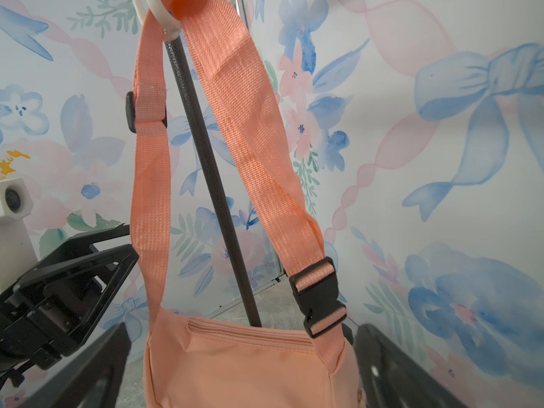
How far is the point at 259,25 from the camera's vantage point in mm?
431

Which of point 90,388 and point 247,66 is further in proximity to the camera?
point 247,66

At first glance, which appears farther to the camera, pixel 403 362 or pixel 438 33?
pixel 438 33

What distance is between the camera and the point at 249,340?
0.31 m

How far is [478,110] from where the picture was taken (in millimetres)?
225

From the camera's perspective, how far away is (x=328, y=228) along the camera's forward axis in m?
0.46

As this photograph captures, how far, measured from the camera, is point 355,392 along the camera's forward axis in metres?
0.24

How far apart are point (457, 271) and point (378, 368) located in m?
0.27

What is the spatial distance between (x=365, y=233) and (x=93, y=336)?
1.906ft

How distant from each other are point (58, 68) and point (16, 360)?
0.40 meters

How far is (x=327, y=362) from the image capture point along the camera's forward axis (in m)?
0.23

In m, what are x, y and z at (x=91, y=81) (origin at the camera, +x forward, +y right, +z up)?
(0.377, -0.313, 0.198)

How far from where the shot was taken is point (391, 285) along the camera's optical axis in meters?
0.38

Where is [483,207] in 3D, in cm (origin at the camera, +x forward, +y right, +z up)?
(24.6, 19.6, -0.3)

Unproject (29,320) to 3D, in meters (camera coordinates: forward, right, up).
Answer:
(0.154, -0.176, -0.079)

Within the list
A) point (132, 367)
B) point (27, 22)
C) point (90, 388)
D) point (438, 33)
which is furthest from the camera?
point (132, 367)

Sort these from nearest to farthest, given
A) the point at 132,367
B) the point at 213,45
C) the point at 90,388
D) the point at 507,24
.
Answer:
the point at 90,388
the point at 213,45
the point at 507,24
the point at 132,367

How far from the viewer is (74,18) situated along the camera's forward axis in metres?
0.35

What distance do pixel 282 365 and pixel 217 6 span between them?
0.34 meters

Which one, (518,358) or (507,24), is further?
(518,358)

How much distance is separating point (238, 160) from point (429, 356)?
1.232 feet

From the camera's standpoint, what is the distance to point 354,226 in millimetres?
401

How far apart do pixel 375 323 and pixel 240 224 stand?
333mm
